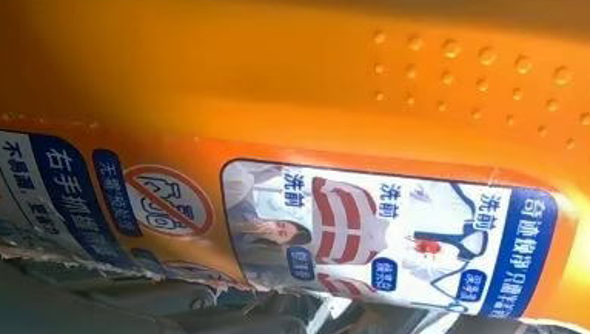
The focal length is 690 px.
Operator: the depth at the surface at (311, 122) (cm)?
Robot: I'd say 10.3 cm.
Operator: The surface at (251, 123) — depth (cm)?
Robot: Maybe 10.6 cm.
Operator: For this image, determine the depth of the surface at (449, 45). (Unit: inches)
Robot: The depth is 3.8 in.
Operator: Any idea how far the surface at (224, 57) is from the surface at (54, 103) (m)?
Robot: I'd say 0.030 m.
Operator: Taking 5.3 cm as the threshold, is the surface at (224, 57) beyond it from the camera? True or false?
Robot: True
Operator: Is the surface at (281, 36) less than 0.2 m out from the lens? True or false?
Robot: True
